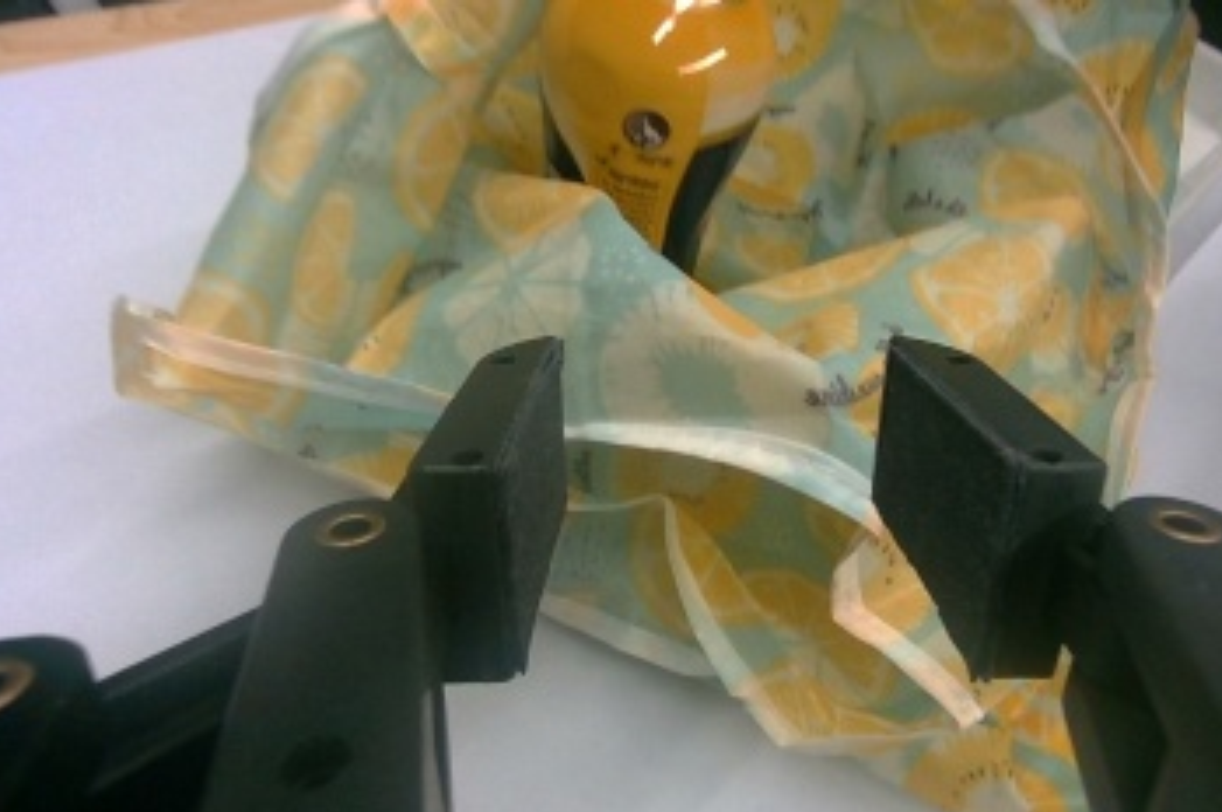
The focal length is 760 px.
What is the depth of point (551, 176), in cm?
20.7
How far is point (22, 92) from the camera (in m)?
0.300
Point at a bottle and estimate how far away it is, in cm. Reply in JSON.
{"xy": [656, 64], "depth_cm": 17.4}
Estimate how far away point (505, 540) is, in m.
0.080
